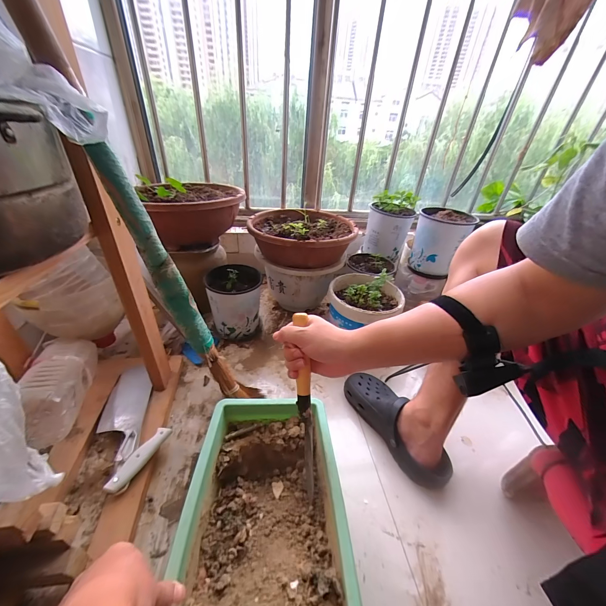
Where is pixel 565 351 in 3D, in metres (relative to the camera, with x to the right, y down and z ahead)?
(0.342, 0.063, 0.347)

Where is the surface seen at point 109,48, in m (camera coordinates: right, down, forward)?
(-0.498, -0.658, 0.688)

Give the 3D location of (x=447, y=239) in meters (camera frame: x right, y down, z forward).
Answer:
(0.410, -0.180, 0.759)

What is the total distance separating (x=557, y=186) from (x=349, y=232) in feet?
2.833

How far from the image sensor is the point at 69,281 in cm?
56.7

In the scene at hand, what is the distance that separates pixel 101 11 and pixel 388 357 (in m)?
1.034

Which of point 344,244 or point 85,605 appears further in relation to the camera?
point 344,244

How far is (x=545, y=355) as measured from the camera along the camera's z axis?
36.9 cm

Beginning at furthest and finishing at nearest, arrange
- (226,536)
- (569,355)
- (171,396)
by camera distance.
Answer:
(171,396), (226,536), (569,355)

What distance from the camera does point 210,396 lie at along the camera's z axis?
636 mm

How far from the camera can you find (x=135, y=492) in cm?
45.0

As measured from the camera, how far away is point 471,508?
1.585 feet

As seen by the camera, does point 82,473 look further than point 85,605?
Yes

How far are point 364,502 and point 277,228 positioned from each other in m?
0.728

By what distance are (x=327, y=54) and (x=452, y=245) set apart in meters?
0.696

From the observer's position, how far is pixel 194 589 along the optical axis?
324mm

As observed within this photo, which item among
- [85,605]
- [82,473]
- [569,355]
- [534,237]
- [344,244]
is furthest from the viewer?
[344,244]

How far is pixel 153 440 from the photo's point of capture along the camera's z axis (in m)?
0.496

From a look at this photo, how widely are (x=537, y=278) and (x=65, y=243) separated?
1.755 feet

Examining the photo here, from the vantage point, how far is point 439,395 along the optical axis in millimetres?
499

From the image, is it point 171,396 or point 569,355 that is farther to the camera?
point 171,396

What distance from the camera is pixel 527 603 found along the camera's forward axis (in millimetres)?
389

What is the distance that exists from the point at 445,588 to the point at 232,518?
1.093 feet
